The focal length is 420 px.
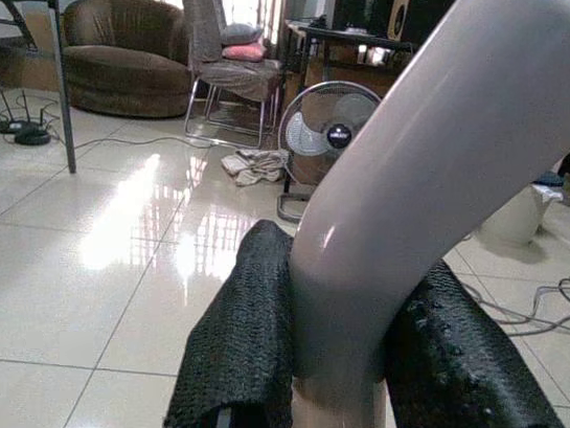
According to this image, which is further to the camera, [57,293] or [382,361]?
[57,293]

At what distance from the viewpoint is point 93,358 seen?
2.973 feet

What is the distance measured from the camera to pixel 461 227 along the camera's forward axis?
0.066 metres

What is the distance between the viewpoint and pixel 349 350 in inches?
2.92

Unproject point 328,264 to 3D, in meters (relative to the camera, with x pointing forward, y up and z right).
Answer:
(0.068, -0.008, 0.007)

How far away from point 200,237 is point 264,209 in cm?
28.5

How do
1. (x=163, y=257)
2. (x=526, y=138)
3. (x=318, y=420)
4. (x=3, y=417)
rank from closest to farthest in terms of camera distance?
(x=526, y=138) < (x=318, y=420) < (x=3, y=417) < (x=163, y=257)

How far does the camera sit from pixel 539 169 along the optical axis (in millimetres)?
65

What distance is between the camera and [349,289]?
6.7 cm

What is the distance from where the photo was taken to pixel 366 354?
7.5 centimetres

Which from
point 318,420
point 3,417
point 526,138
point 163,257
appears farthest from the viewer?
point 163,257

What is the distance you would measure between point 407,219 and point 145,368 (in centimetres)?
95.1

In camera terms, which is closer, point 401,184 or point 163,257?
point 401,184

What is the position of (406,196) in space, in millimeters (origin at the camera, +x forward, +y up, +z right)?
(62, 3, 18)

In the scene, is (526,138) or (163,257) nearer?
(526,138)

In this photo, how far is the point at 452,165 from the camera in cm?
6.0

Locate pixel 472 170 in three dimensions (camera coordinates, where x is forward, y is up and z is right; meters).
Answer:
(0.060, 0.006, 0.027)

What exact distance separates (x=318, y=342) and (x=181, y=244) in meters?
1.130

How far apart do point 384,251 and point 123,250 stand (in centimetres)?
114.0

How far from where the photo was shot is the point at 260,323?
63 millimetres

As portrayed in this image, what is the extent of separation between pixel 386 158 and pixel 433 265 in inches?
0.80

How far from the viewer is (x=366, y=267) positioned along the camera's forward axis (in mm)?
65

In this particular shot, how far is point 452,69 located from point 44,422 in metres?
0.961
